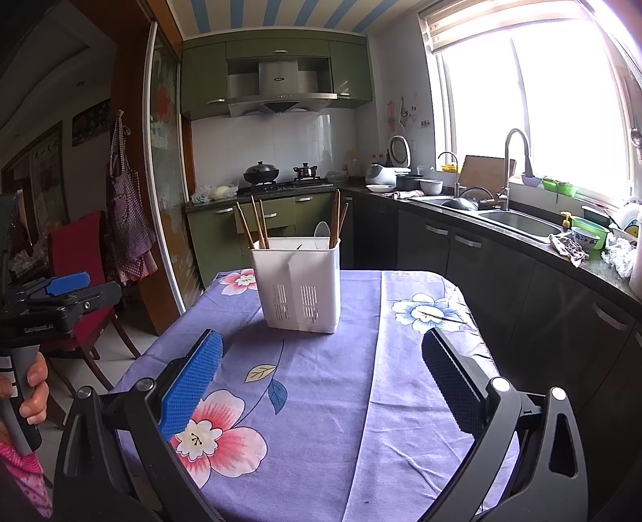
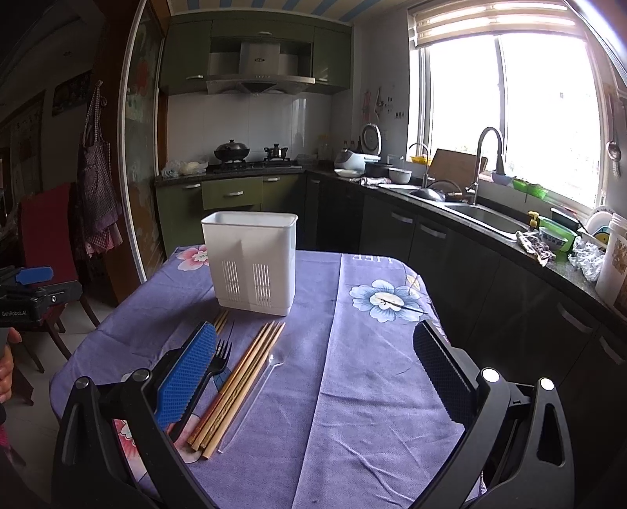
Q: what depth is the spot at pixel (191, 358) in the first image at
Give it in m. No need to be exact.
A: 0.08 m
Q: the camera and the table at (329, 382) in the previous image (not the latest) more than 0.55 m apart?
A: no
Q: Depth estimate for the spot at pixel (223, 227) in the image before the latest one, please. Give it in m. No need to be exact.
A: 1.86 m
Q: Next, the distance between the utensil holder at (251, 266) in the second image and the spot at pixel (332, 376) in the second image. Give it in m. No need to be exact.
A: 0.20 m
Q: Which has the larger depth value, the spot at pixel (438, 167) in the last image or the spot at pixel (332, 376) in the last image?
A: the spot at pixel (438, 167) in the last image
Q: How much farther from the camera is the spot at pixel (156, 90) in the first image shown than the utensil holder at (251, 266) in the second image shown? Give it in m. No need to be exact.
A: 0.70 m
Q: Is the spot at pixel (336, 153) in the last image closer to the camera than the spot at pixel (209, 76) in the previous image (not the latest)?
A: no
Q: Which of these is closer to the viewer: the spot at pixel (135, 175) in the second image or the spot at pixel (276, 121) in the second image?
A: the spot at pixel (135, 175) in the second image
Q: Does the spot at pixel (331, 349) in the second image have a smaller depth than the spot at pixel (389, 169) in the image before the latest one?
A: yes
